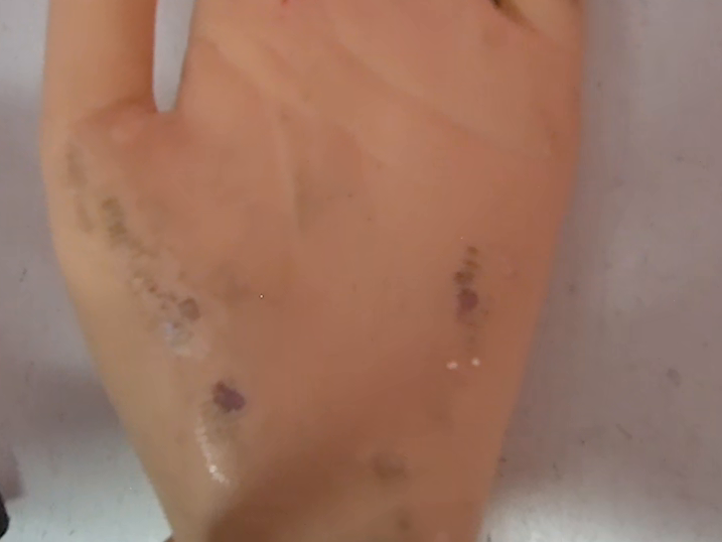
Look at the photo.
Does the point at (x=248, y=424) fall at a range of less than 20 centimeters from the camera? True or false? true
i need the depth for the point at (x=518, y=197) about 10.7 centimeters
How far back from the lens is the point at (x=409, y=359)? about 10.3 centimeters
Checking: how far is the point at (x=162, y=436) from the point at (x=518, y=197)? about 6.4 centimeters
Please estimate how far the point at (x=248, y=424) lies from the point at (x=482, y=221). about 4.6 centimeters
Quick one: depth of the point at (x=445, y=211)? about 10.4 centimeters
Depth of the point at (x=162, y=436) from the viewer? about 10.1 centimeters
